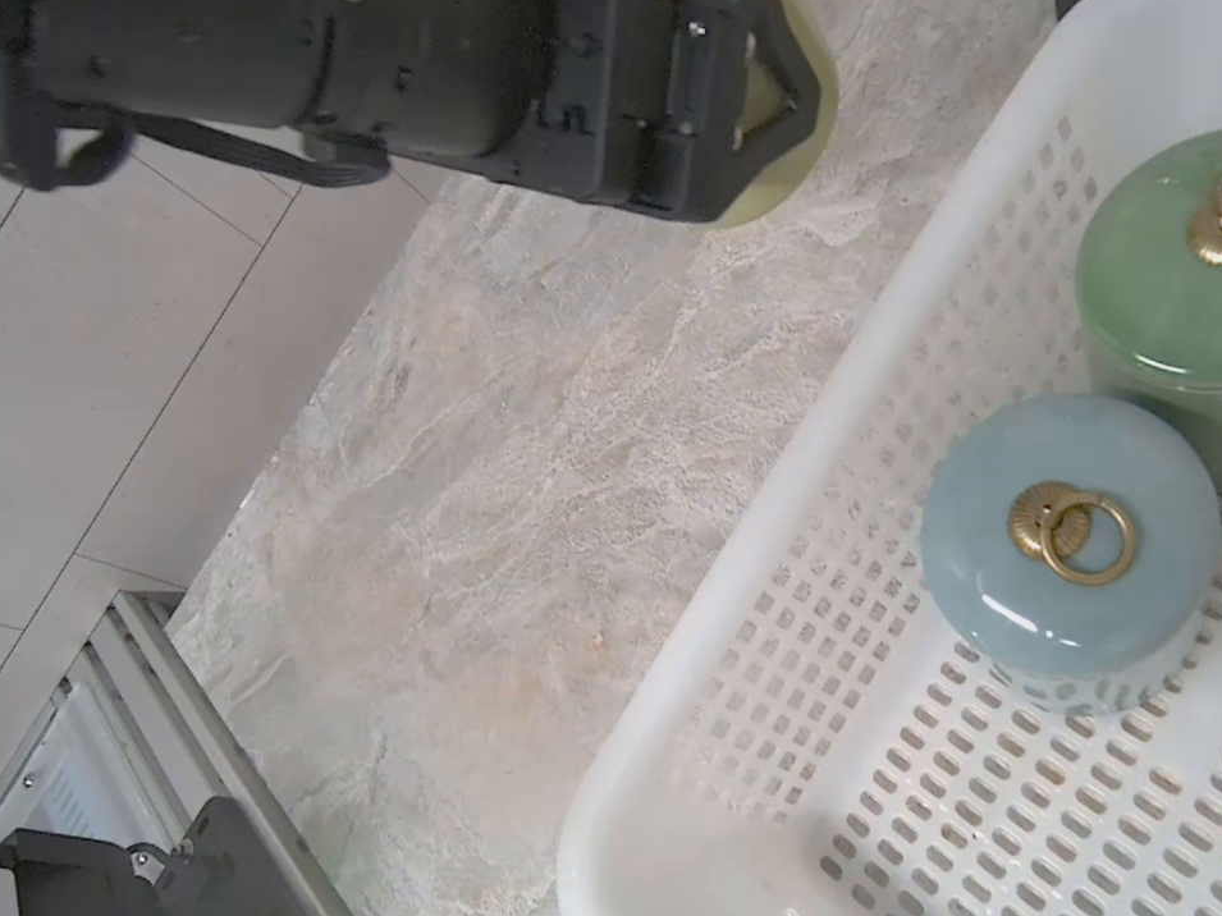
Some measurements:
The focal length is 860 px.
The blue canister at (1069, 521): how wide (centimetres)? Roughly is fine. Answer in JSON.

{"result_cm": 8}

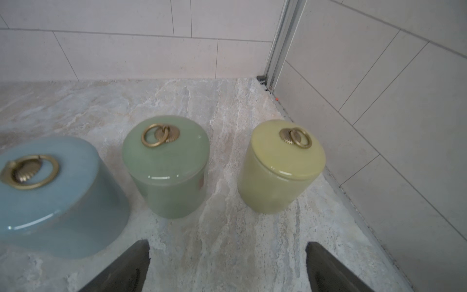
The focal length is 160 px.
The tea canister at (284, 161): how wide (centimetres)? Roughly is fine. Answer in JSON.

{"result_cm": 7}

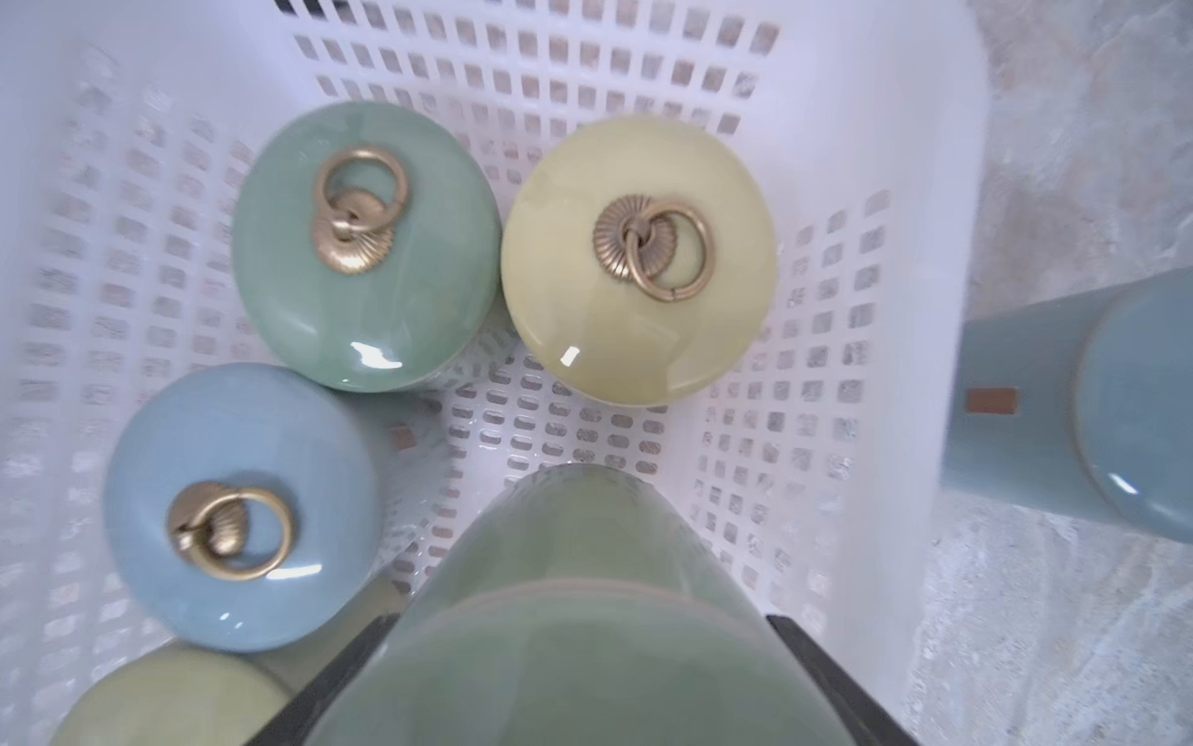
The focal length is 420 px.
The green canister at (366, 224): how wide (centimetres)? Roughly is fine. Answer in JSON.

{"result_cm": 8}

